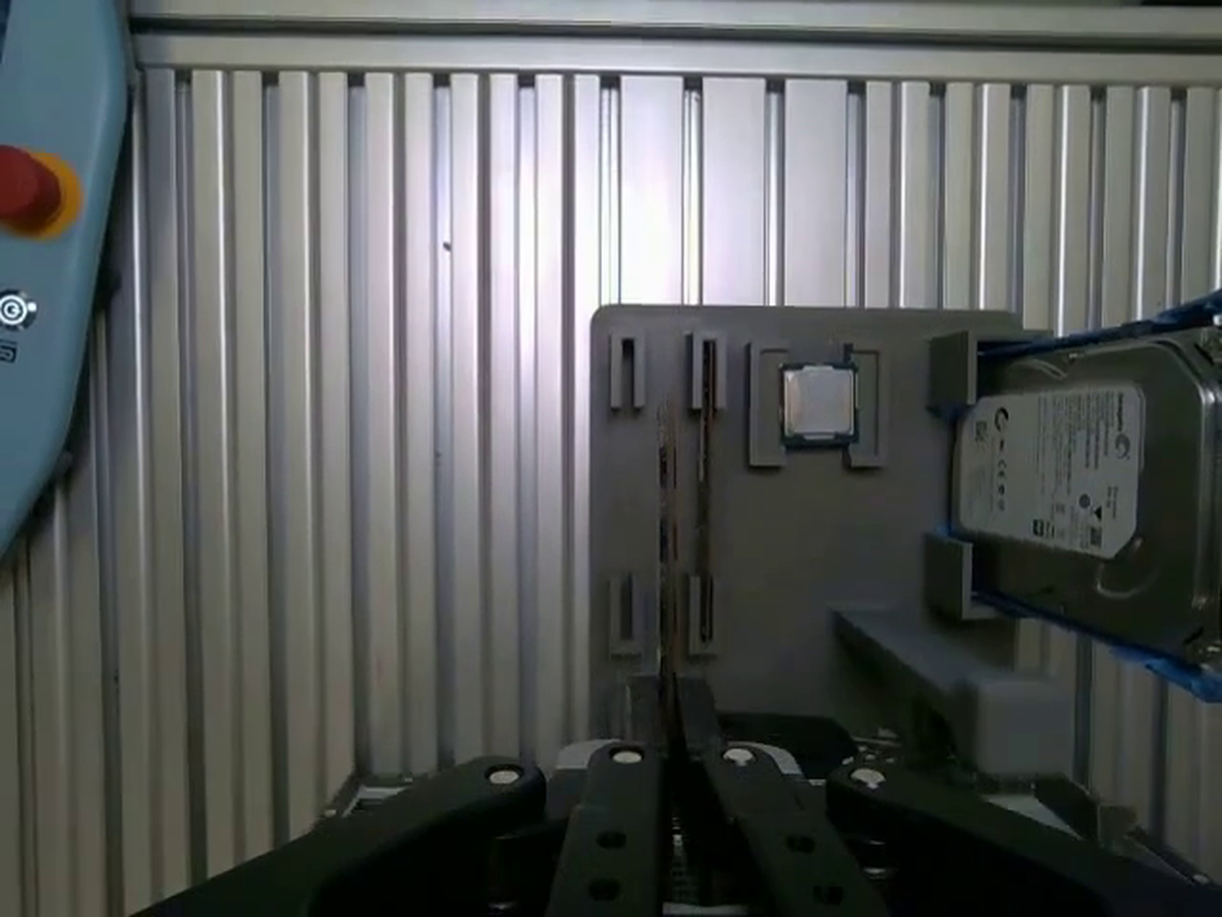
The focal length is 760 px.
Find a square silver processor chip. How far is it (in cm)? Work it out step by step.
Location: (821, 390)
Endpoints: (819, 365), (819, 444)
Size in pixels = 444 − 365 = 79 px
Real size ≈ 3.5 cm
Depth = focal length × real size / size in pixels = 760 × 3.5 / 79 = 33.7 cm
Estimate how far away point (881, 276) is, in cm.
36.0
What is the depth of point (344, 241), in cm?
35.2
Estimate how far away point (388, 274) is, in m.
0.353
